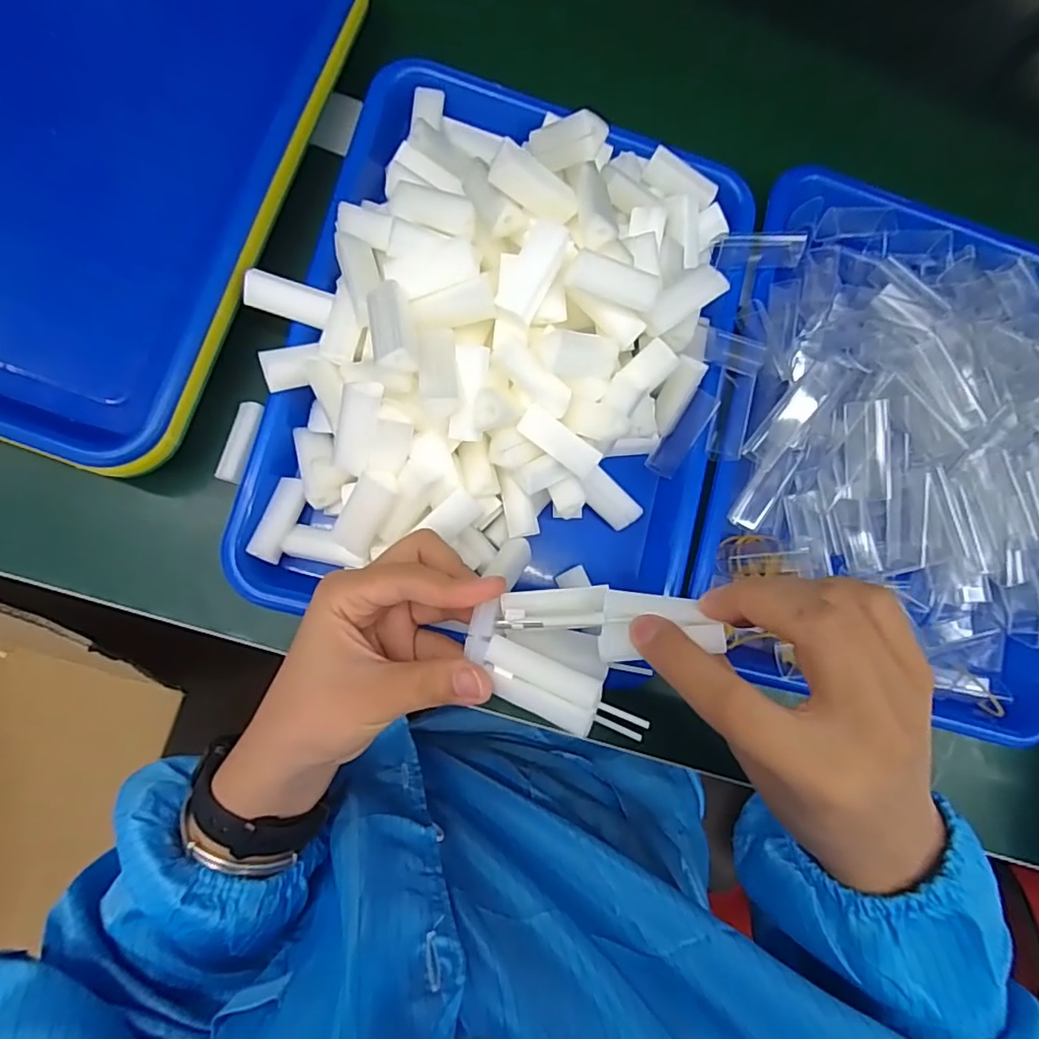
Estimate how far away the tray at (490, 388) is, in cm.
31.6
